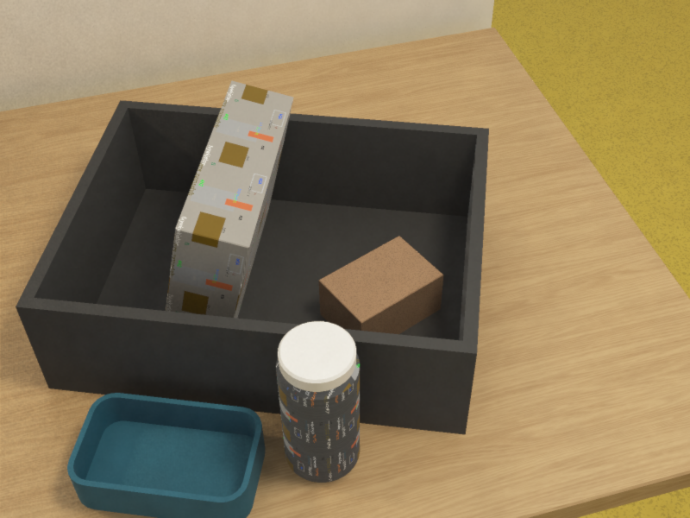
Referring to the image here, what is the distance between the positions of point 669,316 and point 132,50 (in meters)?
0.753

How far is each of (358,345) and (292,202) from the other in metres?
0.328

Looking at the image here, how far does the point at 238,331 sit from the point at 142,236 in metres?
0.293

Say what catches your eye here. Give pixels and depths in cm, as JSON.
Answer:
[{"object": "jar", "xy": [319, 401], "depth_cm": 72.8}, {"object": "tray", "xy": [167, 457], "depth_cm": 83.9}]

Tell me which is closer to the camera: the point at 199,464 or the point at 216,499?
the point at 216,499

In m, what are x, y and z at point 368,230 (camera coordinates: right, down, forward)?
(0.026, -0.032, 1.039)

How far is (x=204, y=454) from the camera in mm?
841

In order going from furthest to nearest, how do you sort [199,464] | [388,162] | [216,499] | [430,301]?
[388,162], [430,301], [199,464], [216,499]

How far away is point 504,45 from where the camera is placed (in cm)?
129.3

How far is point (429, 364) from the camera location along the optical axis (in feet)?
2.587

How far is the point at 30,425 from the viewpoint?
86.9cm

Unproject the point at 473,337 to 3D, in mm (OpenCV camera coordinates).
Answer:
(107, 66, 781)

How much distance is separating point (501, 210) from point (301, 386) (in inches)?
16.92

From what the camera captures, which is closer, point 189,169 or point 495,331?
point 495,331

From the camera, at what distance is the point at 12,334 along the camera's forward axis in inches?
37.22

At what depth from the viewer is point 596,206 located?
3.494ft

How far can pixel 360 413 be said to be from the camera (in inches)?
33.63

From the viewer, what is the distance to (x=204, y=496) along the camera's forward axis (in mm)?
770
